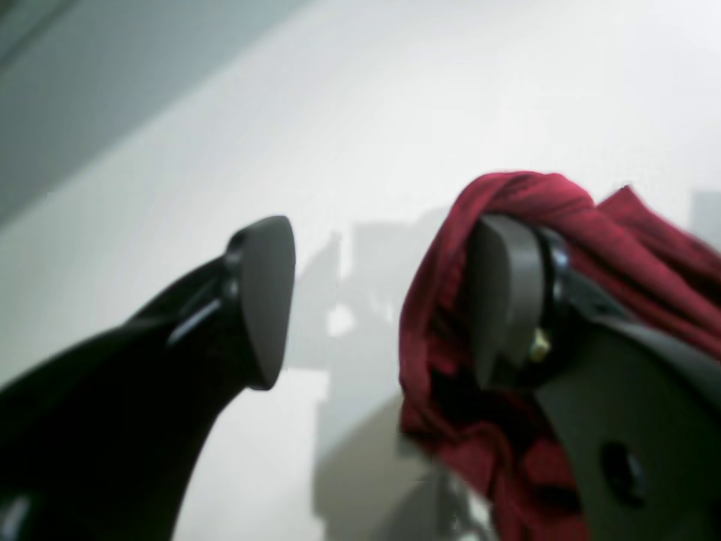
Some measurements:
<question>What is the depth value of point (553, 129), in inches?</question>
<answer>8.9in</answer>
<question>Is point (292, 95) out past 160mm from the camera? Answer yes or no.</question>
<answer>Yes</answer>
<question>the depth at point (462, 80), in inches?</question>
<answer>9.9in</answer>
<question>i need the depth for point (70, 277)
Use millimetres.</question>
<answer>354mm</answer>
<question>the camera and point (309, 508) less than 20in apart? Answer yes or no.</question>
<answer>Yes</answer>
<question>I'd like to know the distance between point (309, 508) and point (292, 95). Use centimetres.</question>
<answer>27.7cm</answer>
